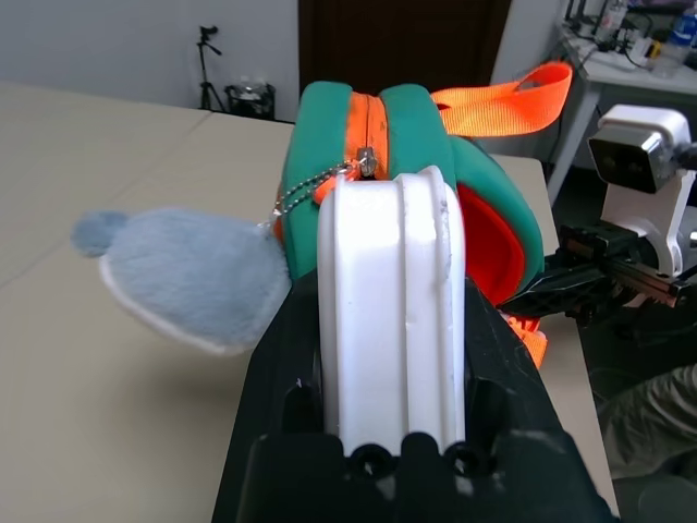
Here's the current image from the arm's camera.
What's the depth to the spot at (321,379)? Reply in plain English.
=> That's 8.6 cm.
When you look at this picture and think about how far things are from the camera, which would you say is nearer, the spot at (237,301) or the spot at (575,299)? Reply in plain English.
=> The spot at (237,301) is nearer.
Is the spot at (676,302) in front of the grey plush toy seen at (192,272), as seen from the camera?
=> No
Find the distance between the spot at (237,301) and the grey plush toy seen at (192,272). Reply in plain English.
=> Estimated: 2.4 cm.
From the camera, how far is the spot at (346,192)? Reply in plain English.
=> Looks like 8.7 cm.
